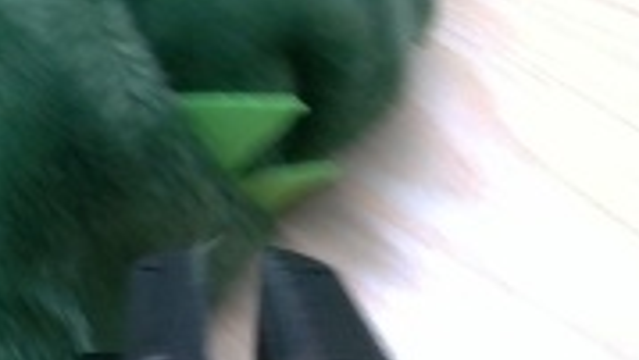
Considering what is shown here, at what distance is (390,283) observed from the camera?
0.152 m

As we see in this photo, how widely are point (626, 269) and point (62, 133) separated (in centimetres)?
10.5

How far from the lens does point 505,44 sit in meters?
0.190

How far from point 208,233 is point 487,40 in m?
0.100

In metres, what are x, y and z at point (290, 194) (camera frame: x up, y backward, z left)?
(-0.003, -0.155, 0.006)

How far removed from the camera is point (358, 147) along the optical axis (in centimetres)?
17.2

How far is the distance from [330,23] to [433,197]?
0.146ft

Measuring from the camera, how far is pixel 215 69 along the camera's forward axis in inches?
5.22

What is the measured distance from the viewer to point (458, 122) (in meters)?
0.176

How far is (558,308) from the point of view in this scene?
0.151 metres

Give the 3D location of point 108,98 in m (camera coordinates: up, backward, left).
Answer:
(0.013, -0.116, 0.032)

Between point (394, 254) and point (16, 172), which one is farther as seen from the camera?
point (394, 254)

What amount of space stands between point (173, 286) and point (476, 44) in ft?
0.403

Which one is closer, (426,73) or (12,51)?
(12,51)

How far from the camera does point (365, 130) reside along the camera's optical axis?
16.1 centimetres

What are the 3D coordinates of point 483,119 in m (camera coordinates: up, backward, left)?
(0.012, -0.177, -0.033)

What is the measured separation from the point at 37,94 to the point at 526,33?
4.69 inches

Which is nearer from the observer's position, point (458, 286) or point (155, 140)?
point (155, 140)

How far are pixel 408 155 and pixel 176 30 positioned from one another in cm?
6.3

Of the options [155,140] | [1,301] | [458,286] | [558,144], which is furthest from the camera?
[558,144]

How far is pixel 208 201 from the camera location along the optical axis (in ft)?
0.366

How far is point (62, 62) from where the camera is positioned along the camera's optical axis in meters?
0.115

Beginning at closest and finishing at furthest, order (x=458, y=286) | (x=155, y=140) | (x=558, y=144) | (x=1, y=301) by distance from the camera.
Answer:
(x=1, y=301) < (x=155, y=140) < (x=458, y=286) < (x=558, y=144)
